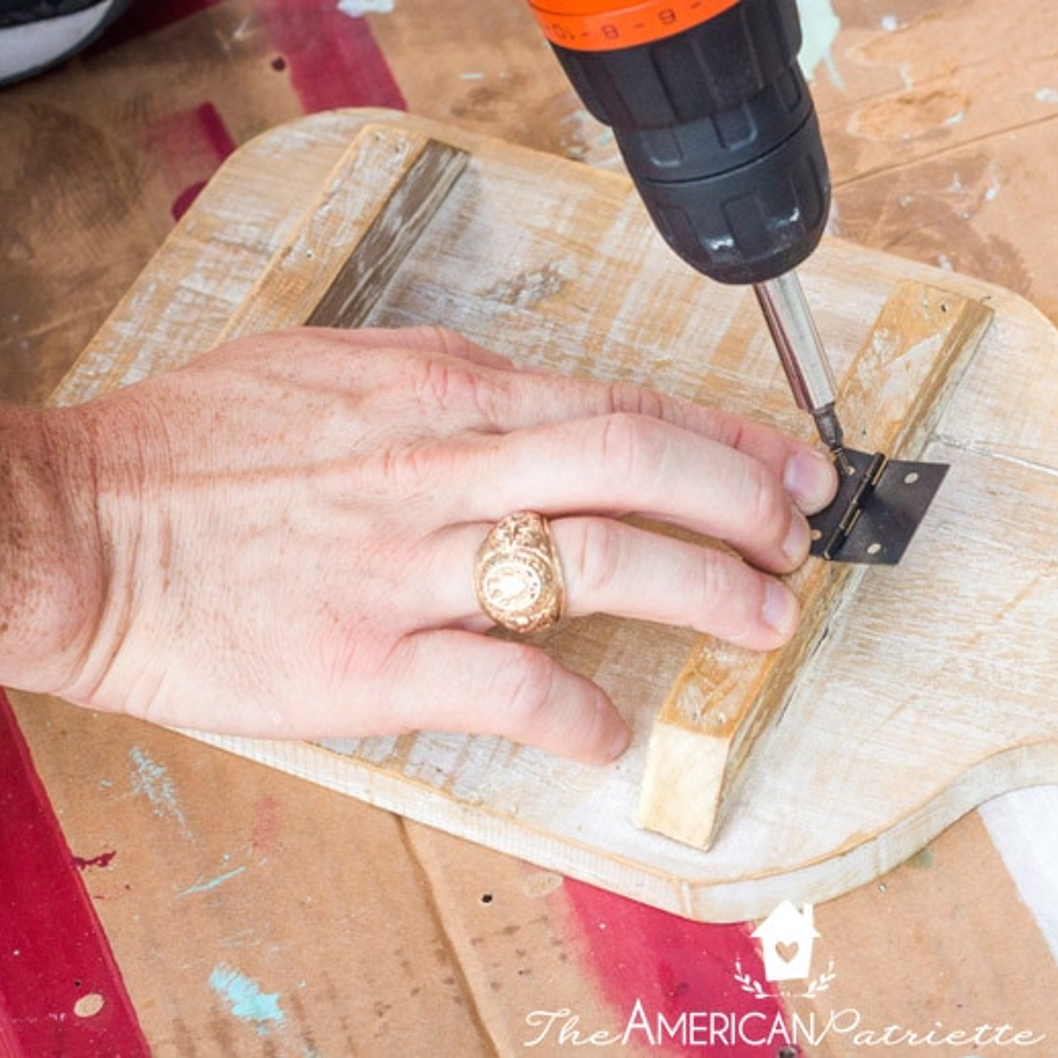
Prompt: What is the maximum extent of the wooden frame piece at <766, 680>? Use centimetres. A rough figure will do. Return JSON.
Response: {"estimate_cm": 14}

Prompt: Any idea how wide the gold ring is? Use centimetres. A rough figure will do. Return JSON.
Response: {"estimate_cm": 2}

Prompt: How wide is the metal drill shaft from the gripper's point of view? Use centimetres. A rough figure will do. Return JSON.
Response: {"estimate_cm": 1}

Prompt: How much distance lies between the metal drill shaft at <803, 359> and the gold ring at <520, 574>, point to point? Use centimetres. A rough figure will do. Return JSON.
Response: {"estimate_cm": 8}

